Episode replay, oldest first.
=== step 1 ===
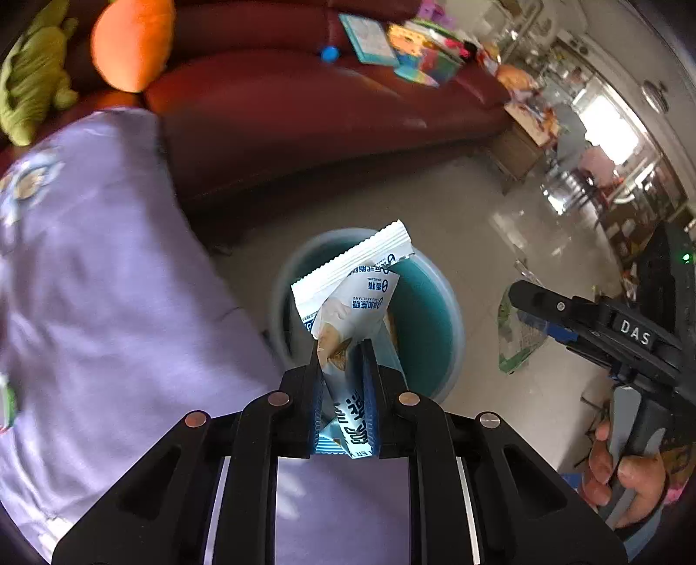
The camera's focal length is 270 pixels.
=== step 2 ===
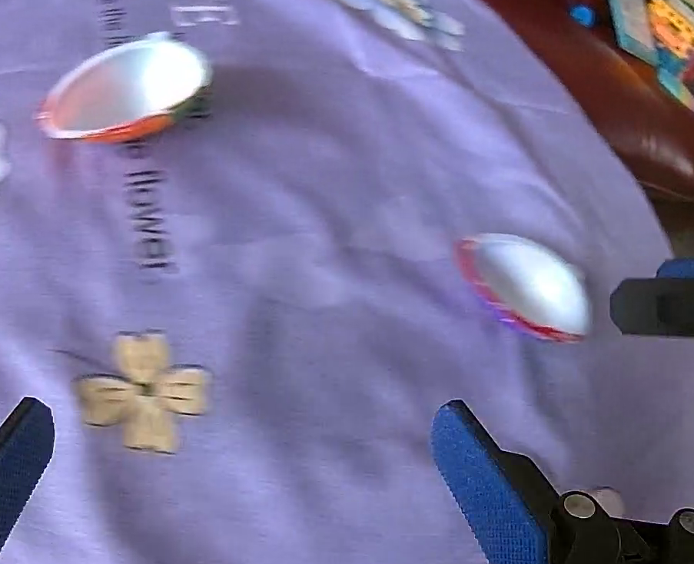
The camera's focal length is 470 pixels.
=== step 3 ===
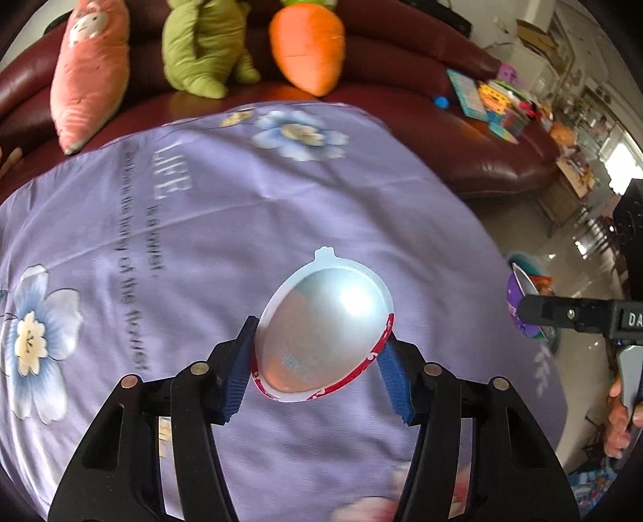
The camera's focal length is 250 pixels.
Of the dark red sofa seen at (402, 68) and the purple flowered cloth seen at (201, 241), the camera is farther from the dark red sofa.
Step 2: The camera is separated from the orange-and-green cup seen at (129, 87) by 17.3 centimeters.
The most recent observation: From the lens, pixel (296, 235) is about 21.7 centimeters away.
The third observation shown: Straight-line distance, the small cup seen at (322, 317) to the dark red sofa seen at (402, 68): 112.7 centimeters.
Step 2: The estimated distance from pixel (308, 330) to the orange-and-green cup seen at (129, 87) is 12.6 centimeters.
